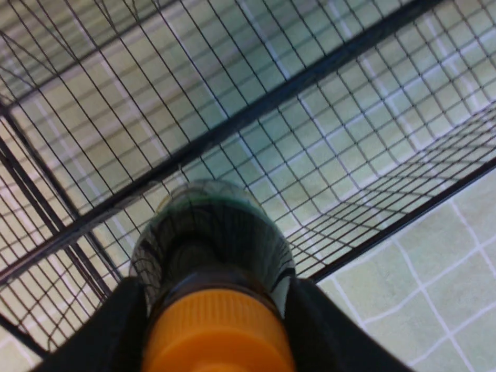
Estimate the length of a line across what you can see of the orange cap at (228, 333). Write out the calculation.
True size ≈ 2.4 cm
Endpoints: (151, 333), (285, 333)
Size in pixels = 285 − 151 = 134 px
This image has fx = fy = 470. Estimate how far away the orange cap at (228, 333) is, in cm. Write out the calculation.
Distance = focal length × true size ÷ size in pixels = 470 × 2.4 ÷ 134 = 8.4 cm
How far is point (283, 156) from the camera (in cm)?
30.1
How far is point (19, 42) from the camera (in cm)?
28.7
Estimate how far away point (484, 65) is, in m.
0.30
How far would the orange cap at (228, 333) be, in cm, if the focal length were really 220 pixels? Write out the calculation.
Distance = focal length × true size ÷ size in pixels = 220 × 2.4 ÷ 134 = 3.9 cm
